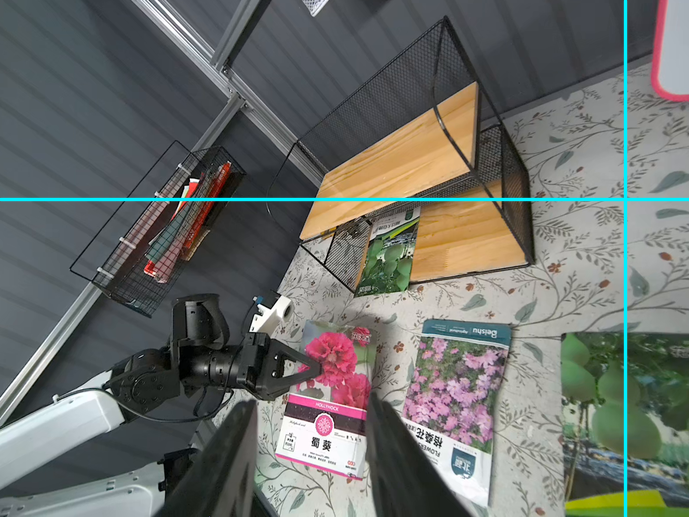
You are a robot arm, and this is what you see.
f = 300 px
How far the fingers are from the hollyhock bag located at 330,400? 32.3 cm
